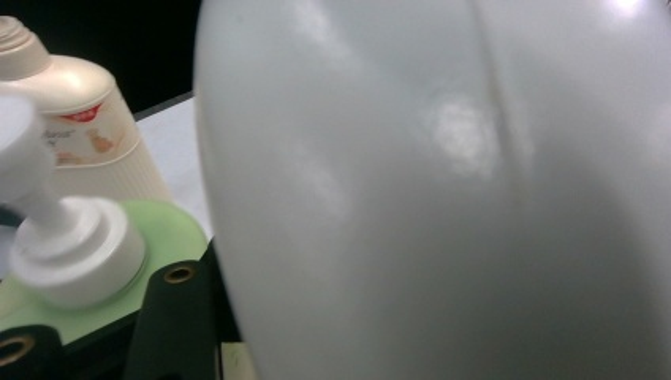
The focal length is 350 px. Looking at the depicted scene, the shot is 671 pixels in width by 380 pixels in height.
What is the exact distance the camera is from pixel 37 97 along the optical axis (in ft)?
0.761

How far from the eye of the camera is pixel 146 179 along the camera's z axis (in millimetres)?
307

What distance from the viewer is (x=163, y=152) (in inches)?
17.29

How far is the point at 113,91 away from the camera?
255 mm

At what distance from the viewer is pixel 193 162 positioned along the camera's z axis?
429 mm

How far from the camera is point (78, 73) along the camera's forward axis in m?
0.245

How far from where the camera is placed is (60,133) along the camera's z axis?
0.796 feet

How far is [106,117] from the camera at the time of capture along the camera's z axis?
0.253 meters

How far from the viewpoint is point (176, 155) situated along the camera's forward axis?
43.6cm
